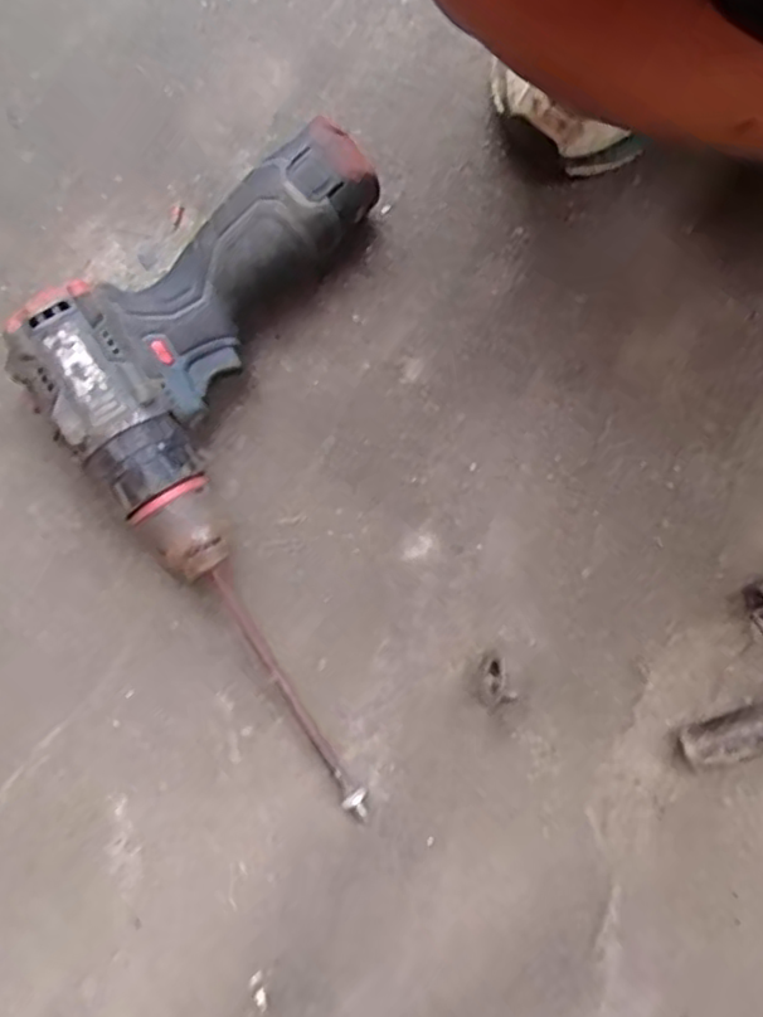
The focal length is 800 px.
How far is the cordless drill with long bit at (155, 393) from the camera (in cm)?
38.4
